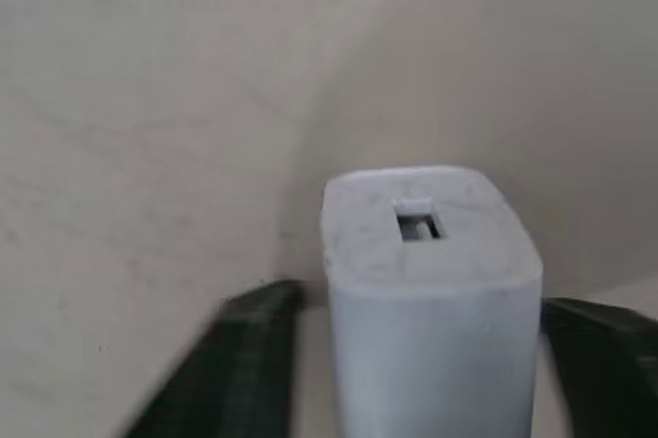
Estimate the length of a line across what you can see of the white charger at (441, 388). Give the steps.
Real size ≈ 2.5 cm
Edge pixels: (339, 398), (534, 380)
Apparent size = √((534 - 339)² + (398 - 380)²) = 196 px
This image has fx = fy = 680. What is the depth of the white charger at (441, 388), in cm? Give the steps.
Depth = focal length · real size / apparent size = 680 · 2.5 / 196 = 8.7 cm
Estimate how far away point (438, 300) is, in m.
0.078
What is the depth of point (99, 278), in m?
0.104
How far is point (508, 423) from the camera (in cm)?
8.4
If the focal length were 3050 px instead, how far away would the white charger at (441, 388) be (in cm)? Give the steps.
Depth = focal length · real size / apparent size = 3050 · 2.5 / 196 = 38.9 cm
